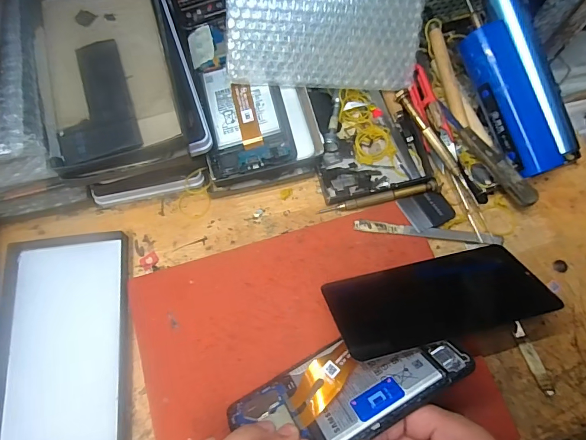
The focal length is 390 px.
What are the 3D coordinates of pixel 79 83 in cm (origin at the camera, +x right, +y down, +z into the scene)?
(-16.6, -10.5, 29.7)

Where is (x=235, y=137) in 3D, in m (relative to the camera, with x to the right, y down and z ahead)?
(-0.051, -0.071, 0.337)

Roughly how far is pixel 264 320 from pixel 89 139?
7.55 inches

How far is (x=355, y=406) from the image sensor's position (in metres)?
0.25

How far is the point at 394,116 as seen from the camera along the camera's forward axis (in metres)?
0.37

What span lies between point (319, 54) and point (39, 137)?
231 millimetres

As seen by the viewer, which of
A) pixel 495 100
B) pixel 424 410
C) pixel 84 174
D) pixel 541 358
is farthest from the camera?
pixel 495 100

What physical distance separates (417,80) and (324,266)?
194 mm

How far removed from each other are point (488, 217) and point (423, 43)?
179mm

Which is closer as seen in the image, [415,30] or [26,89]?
[26,89]

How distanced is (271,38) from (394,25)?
10.7cm

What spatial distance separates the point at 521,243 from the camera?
34.5 cm

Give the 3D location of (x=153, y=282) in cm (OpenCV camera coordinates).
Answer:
(-11.8, 5.3, 31.7)

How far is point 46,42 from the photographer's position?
30.4cm

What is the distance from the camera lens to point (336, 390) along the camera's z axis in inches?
10.17

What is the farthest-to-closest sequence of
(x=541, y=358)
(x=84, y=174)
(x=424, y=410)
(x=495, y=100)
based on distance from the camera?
(x=495, y=100) → (x=541, y=358) → (x=84, y=174) → (x=424, y=410)

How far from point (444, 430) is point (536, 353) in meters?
0.12

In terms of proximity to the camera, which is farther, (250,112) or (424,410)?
(250,112)

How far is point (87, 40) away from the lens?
0.31 meters

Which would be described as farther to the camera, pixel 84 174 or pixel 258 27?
pixel 258 27

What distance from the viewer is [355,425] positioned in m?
0.24

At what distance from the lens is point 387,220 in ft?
1.12

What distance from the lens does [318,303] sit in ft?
1.03
